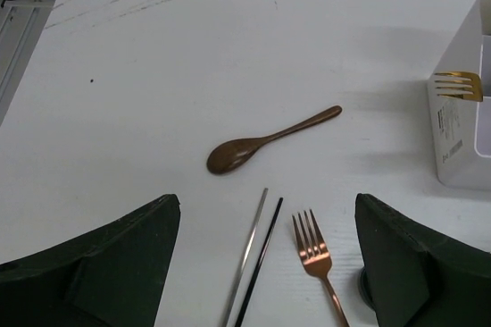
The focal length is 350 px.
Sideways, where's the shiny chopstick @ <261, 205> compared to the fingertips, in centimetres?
1.1 cm left
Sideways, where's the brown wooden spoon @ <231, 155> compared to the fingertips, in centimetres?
4.2 cm left
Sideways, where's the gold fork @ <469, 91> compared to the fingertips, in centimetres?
16.0 cm right
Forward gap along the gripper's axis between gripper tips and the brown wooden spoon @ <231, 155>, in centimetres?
15.3 cm
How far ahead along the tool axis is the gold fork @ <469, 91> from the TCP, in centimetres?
14.0 cm
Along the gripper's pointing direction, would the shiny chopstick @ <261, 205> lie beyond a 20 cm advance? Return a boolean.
false
